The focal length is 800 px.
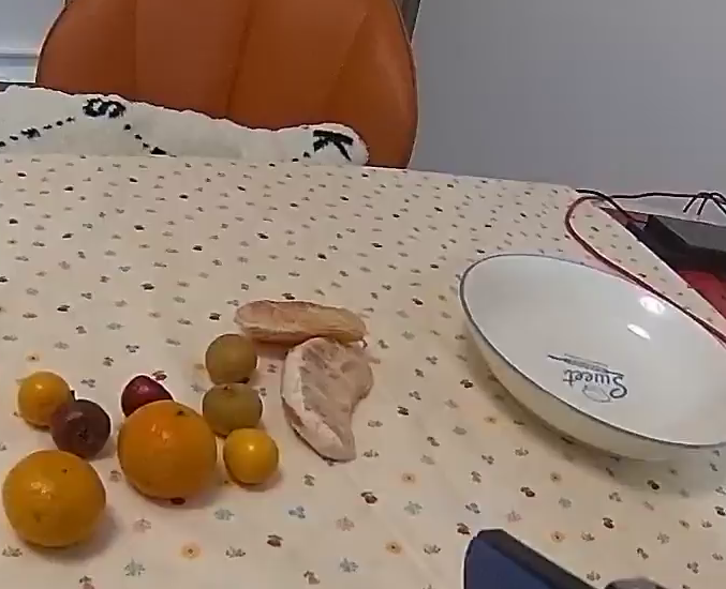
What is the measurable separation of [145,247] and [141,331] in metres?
0.100

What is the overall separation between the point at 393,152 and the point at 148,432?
68.0cm

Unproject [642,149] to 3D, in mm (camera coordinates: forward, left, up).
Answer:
(1372, -513, 263)

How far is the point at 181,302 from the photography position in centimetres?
46.4

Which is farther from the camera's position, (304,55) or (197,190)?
(304,55)

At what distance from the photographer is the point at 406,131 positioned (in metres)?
0.944

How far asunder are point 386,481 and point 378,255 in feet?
0.818

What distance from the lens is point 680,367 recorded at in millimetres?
521

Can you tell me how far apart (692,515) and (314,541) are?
22.4 centimetres

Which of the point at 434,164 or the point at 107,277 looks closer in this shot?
the point at 107,277

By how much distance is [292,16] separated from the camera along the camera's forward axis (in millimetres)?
982

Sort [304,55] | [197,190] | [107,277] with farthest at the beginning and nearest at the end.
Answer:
1. [304,55]
2. [197,190]
3. [107,277]

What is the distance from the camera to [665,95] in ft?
4.323

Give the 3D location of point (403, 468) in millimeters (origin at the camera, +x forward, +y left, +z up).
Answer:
(383, -21, -84)

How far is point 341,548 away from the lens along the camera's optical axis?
0.327 m

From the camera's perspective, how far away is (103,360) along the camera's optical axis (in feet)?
1.299

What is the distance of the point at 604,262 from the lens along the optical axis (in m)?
0.697

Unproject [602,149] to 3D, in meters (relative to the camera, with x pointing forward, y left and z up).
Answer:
(1.465, -0.462, 0.276)

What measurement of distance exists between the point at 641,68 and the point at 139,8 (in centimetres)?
89.6

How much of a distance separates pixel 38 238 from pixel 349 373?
0.756ft

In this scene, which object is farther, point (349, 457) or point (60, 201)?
point (60, 201)

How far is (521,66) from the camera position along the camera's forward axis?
166.3 cm

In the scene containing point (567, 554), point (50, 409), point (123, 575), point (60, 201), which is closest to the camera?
point (123, 575)
